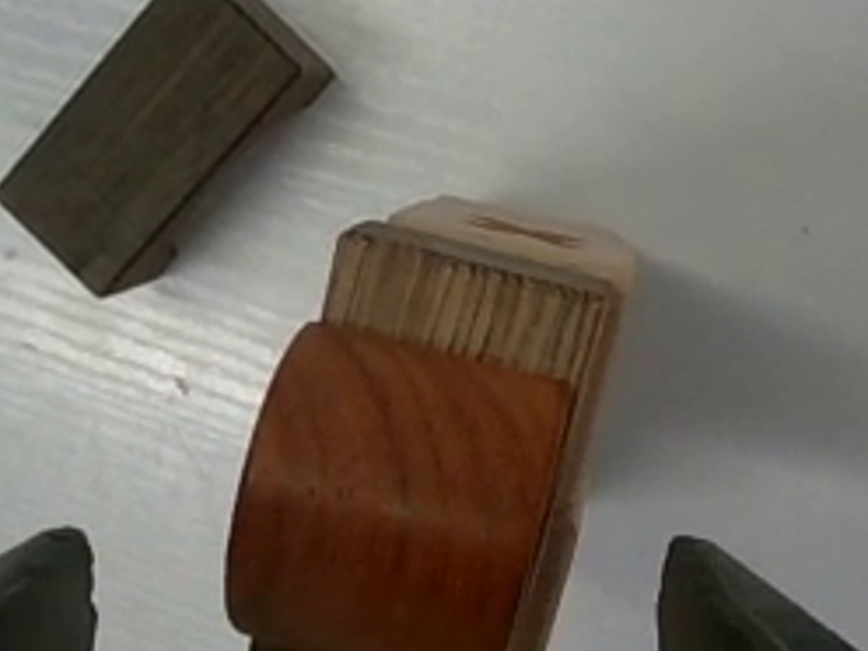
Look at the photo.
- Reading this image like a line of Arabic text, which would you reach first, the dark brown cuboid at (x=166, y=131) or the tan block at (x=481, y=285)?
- the tan block
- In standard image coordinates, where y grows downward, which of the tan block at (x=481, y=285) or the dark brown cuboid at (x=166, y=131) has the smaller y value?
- the dark brown cuboid
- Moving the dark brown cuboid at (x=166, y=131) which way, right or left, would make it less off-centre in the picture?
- right
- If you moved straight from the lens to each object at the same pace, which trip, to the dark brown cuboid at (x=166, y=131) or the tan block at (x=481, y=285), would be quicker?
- the tan block
